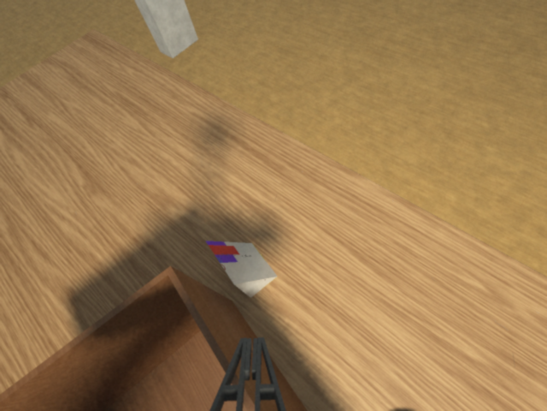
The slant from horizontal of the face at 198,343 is 0 degrees.
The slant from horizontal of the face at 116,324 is 90 degrees.
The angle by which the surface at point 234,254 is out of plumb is 27 degrees.
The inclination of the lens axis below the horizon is 62 degrees.
